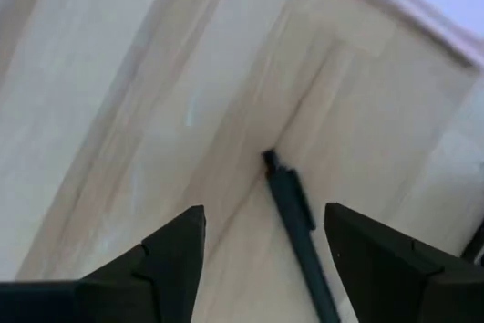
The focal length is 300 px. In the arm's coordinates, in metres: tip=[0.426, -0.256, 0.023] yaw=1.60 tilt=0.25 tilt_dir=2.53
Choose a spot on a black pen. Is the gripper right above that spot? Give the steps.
Black pen: pixel (295, 226)
Going straight down, the gripper lands at: (250, 197)
Error right in the image ≈ 0.021 m
Error up in the image ≈ -0.015 m
Image right, in the arm's axes = (cos(yaw), sin(yaw)) = (cos(1.60), sin(1.60)) = (-0.029, 1.000)
Image up, in the arm's axes = (-sin(yaw), cos(yaw)) = (-1.000, -0.029)
Move = error right * image right + error up * image up = 0.021 * (-0.029, 1.000) + (-0.015) * (-1.000, -0.029) = (0.014, 0.021) m
New position = tip + move = (0.426, -0.256) + (0.014, 0.021) = (0.440, -0.235) m
Length of the move = sqrt(0.014^2 + 0.021^2) = 0.025 m
Lined up (within 0.02 m)? 0.025 >= 0.02, so no
